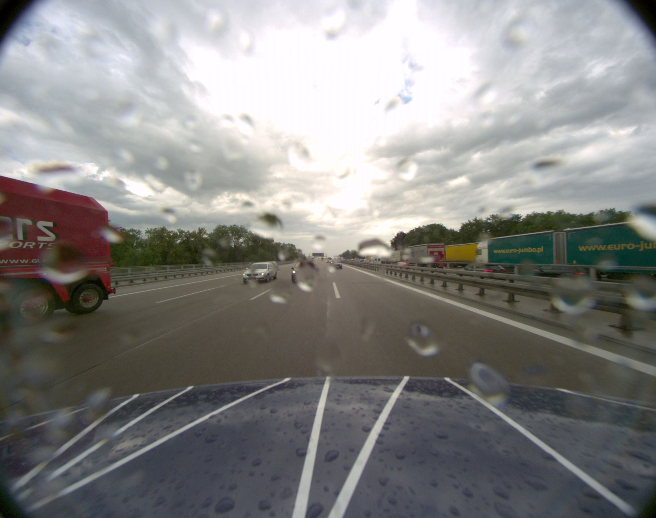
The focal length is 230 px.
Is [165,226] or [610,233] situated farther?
[165,226]

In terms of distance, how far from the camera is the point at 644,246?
13.6m

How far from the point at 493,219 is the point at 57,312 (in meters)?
87.3

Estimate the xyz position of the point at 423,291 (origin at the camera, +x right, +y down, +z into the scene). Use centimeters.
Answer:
(438, 139, 1070)

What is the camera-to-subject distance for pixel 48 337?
18.2 feet

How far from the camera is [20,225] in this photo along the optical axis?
5.94 metres

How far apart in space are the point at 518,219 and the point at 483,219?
11272 millimetres

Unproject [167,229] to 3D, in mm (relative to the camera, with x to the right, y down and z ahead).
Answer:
(-46119, -9050, 65571)

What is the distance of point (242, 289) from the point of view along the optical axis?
13.8m

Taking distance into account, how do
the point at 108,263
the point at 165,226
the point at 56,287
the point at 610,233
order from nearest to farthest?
the point at 56,287 < the point at 108,263 < the point at 610,233 < the point at 165,226

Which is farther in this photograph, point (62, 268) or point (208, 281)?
point (208, 281)

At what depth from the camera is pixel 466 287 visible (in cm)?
860

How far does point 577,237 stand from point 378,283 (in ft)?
53.3

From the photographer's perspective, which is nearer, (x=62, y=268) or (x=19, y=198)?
(x=19, y=198)

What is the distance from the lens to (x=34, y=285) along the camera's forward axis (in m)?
6.16

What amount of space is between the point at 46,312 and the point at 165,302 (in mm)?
3621

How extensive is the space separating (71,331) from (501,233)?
83613 mm

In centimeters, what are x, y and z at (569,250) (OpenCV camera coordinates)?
(1868, -87, 1793)

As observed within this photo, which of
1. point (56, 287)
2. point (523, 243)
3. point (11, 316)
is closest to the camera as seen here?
point (11, 316)

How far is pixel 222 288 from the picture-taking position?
47.7 feet

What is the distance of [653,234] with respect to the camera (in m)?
13.3

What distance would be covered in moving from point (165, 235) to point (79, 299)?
71.4 m

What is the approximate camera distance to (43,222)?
21.1 ft
